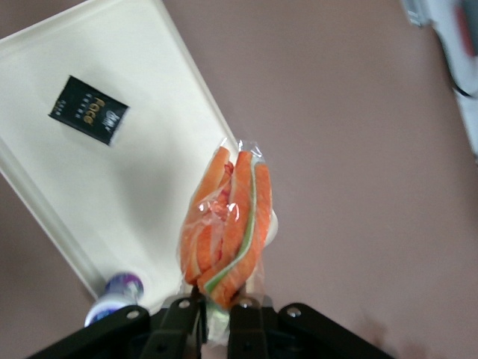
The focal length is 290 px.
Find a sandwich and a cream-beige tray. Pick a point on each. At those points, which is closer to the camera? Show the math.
Sandwich: pixel (228, 228), depth ~ 14.9 cm
Cream-beige tray: pixel (113, 188), depth ~ 37.9 cm
Comparison: 14.9 < 37.9
Closer to the camera: sandwich
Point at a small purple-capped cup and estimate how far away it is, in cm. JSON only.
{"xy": [113, 295], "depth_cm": 33.4}
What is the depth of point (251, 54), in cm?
39.9
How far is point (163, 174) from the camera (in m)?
0.391
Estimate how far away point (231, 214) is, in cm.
15.4
